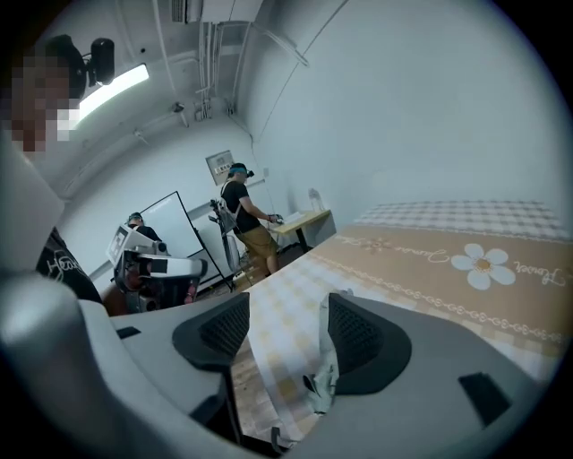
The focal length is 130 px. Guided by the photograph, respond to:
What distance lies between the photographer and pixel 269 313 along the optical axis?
357 millimetres

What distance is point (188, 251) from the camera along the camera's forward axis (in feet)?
5.341

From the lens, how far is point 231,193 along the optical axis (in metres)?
1.154

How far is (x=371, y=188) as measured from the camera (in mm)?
896

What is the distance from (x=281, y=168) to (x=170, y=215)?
1674 millimetres

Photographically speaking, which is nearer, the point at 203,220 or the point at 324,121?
the point at 324,121

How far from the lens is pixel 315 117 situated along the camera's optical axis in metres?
0.965

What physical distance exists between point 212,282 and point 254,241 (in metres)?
1.687

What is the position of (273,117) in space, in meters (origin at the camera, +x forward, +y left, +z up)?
(1.401, 0.158, 1.372)

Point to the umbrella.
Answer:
(323,376)

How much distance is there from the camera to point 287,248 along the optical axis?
2.812 meters

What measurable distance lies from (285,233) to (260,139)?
5.413ft

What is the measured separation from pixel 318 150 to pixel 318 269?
1.126m

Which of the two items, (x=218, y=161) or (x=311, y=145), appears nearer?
(x=311, y=145)

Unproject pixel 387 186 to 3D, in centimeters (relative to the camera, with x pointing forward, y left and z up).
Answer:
(76.9, -68.5, 28.7)

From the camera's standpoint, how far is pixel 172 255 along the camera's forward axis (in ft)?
5.085

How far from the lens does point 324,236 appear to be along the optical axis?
176.3 centimetres

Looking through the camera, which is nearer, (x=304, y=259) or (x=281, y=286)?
(x=281, y=286)
